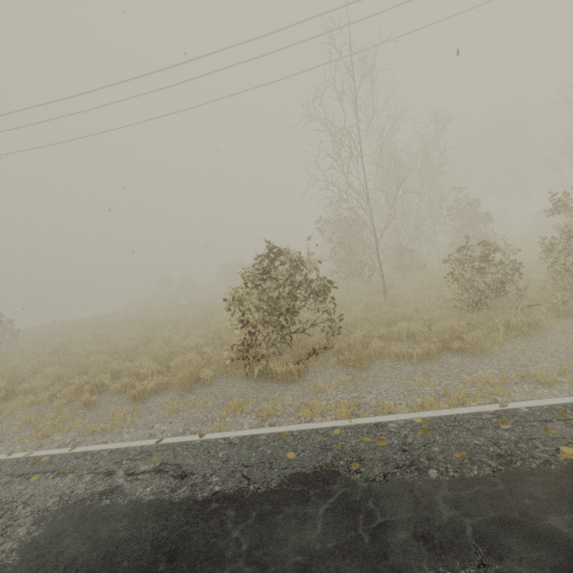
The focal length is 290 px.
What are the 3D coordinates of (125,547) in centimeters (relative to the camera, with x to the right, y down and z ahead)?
(-169, 274, 301)

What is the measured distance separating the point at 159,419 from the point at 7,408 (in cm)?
530

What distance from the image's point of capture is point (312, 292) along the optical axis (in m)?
7.34

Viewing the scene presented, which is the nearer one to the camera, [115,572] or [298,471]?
[115,572]

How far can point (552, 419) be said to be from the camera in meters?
3.76

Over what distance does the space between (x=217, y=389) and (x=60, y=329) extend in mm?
21244

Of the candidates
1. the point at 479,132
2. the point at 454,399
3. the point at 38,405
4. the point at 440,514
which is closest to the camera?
the point at 440,514

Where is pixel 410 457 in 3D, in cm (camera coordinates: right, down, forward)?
(153, 211, 353)

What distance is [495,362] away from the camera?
5.82 meters

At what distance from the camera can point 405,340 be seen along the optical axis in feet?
26.5

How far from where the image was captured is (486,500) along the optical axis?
2.81m

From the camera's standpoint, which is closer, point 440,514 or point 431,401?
point 440,514

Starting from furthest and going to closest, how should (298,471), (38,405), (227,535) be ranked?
(38,405) → (298,471) → (227,535)

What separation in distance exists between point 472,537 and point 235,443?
3.15 meters

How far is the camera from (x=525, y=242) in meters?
22.1

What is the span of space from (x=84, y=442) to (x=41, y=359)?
8.93 m

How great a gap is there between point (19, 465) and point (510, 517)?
7.22m

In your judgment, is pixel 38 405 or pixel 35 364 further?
pixel 35 364

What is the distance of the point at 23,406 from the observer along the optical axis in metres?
8.02

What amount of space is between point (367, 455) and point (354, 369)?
3.03m

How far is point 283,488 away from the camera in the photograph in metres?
3.42
